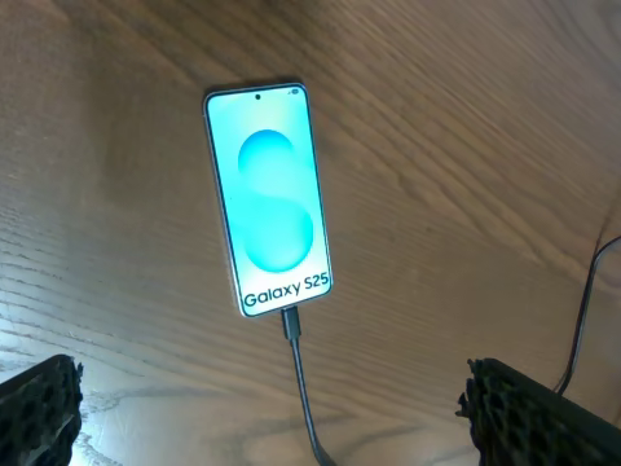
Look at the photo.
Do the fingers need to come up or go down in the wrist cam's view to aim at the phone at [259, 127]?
Up
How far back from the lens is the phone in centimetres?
About 26.4 cm
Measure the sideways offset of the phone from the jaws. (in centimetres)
Left 0.8 cm
